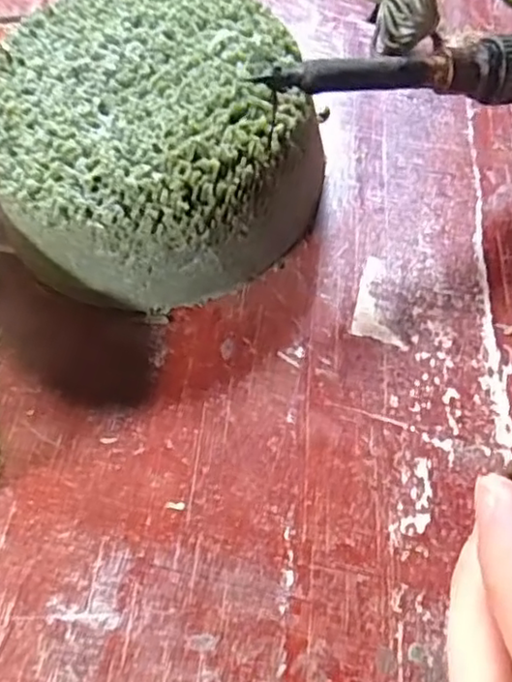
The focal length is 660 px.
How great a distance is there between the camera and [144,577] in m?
0.181

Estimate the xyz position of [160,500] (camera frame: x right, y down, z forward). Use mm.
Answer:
(-27, 44, 189)

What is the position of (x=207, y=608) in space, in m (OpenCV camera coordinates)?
(-0.012, 0.070, 0.177)

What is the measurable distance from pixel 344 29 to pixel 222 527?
19.9 cm

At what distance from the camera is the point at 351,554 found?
179mm

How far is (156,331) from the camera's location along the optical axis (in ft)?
0.689

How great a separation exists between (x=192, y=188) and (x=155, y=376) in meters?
0.059

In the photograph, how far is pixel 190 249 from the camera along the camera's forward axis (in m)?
0.191

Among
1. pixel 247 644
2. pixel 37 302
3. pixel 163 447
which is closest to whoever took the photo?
pixel 247 644

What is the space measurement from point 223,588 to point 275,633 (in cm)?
1.7

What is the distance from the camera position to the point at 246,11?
0.662 ft

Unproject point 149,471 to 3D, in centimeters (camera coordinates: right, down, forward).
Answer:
(-3.0, 3.7, 19.3)

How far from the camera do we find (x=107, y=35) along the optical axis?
20.0 cm

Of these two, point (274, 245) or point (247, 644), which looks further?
point (274, 245)

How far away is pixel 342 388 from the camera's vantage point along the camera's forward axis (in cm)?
19.8

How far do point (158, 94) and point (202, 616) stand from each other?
146 mm

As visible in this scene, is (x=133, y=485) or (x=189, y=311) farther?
(x=189, y=311)

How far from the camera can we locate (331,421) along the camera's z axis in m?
0.194

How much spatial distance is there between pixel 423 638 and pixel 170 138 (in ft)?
0.487

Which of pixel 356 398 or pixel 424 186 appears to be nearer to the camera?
pixel 356 398

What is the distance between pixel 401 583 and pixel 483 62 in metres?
0.146

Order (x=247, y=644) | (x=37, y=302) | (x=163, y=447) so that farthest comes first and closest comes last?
(x=37, y=302) → (x=163, y=447) → (x=247, y=644)

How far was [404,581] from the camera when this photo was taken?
6.90 inches
